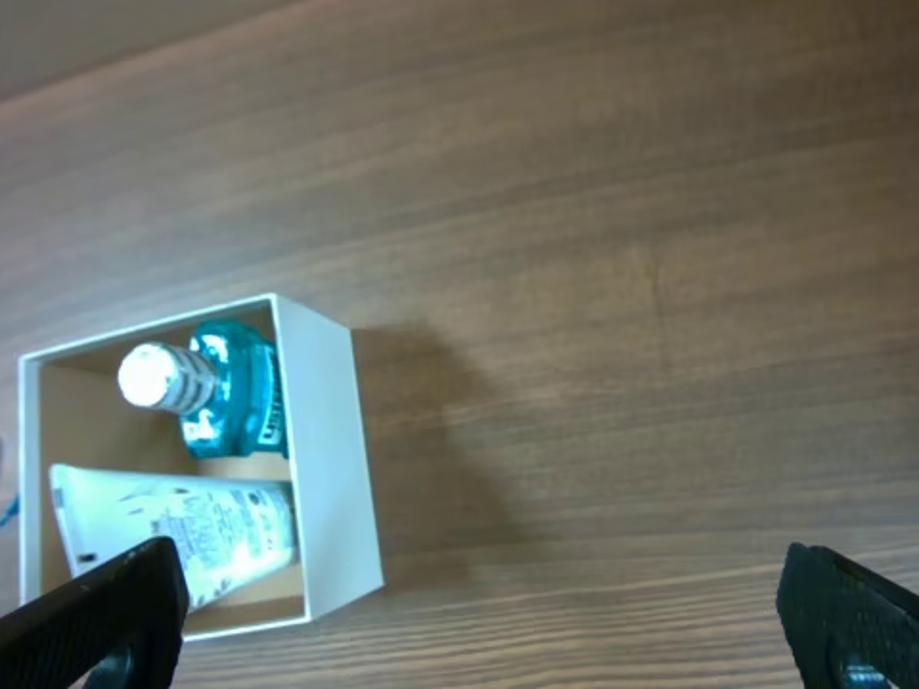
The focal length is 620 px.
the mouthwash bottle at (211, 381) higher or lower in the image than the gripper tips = Higher.
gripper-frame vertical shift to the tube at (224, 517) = Down 5.4 in.
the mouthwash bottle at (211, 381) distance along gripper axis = 8.0 in.
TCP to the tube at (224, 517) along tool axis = 6.8 in.
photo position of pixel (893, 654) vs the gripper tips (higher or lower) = Lower.
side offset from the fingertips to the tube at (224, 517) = Left 5.4 in.
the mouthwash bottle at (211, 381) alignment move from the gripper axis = Left 5.8 in; down 3.0 in.
